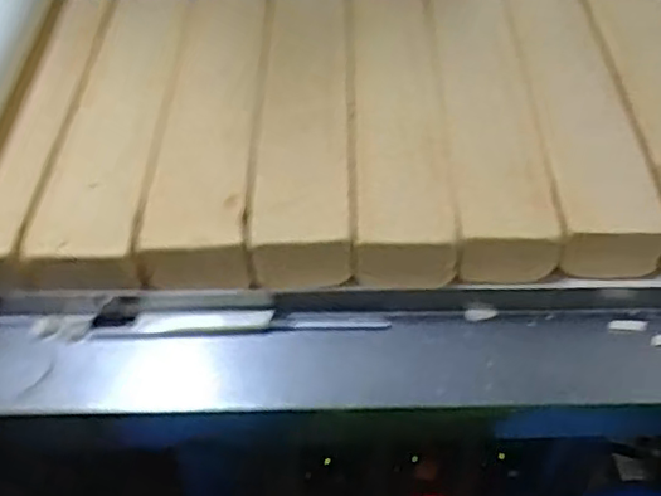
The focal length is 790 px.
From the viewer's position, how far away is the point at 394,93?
2.223 feet

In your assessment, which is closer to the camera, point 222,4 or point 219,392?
point 219,392

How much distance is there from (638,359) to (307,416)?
0.23m

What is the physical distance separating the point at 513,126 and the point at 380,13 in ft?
0.64

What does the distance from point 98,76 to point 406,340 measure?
35.9 centimetres

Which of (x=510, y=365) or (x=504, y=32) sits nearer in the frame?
(x=510, y=365)

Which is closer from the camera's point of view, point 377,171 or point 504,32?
point 377,171

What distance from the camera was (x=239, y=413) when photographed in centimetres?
51.9

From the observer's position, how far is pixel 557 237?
562 mm

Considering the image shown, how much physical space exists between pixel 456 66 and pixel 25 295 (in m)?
0.41

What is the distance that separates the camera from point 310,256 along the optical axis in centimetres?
57.2

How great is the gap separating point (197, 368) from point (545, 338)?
0.24 meters

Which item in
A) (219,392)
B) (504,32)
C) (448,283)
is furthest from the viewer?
(504,32)

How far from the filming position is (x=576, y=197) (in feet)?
1.89

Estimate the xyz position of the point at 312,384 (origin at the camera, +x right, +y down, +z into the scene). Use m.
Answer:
(-0.012, 0.090, 0.528)

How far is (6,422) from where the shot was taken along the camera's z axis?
52.9 centimetres

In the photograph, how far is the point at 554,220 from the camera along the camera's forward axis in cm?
56.7

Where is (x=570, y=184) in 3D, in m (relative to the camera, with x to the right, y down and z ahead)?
(0.179, -0.047, 0.584)

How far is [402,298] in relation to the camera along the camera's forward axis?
56.2cm

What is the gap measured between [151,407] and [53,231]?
0.14 m

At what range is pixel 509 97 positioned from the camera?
678 mm

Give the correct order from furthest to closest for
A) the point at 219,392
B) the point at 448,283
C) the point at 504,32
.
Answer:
the point at 504,32 → the point at 448,283 → the point at 219,392

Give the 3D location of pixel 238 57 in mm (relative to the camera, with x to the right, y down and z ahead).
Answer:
(-80, -166, 693)
